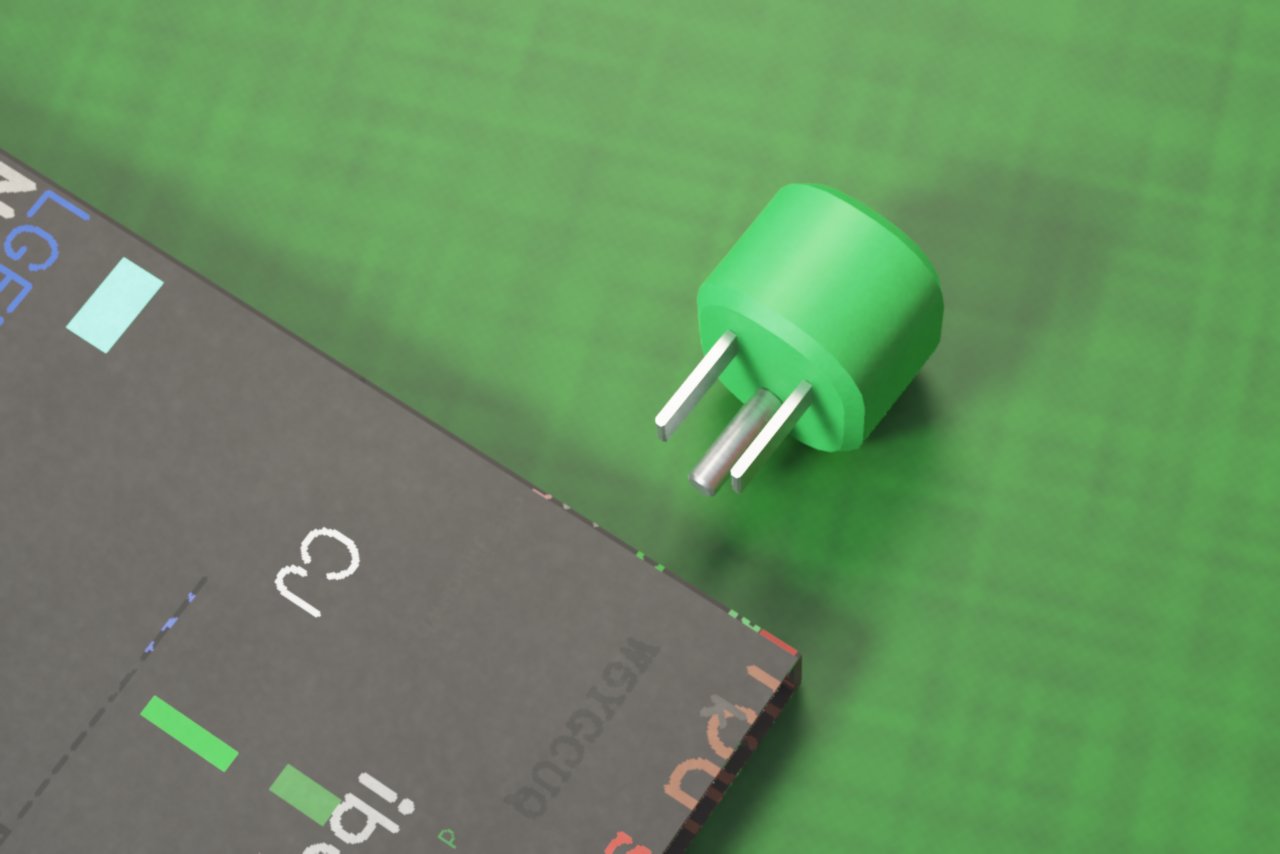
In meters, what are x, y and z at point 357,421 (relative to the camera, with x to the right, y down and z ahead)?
(-0.040, -0.001, 0.400)

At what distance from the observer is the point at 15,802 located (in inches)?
14.99

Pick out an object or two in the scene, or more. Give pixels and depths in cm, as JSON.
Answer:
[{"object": "charger", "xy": [808, 331], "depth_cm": 37.8}]

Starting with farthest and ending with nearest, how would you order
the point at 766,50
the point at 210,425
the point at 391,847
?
1. the point at 766,50
2. the point at 210,425
3. the point at 391,847

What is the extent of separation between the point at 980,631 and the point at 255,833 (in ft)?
0.340

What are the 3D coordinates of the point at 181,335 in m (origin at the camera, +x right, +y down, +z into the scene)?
(-0.065, -0.013, 0.406)

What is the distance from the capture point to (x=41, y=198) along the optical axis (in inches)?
16.37

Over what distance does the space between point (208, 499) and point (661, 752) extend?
73 mm

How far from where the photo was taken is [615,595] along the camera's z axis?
1.273 ft

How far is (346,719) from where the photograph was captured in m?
0.383

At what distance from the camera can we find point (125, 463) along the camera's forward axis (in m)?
0.399

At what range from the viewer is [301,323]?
0.421 metres

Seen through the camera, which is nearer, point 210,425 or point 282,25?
point 210,425

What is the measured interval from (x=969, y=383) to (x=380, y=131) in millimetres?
98

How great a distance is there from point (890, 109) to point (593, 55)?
0.046 metres

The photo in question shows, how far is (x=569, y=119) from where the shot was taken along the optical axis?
1.418ft

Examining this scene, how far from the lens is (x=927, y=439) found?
40.9 centimetres

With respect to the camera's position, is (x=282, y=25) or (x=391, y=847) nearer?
(x=391, y=847)
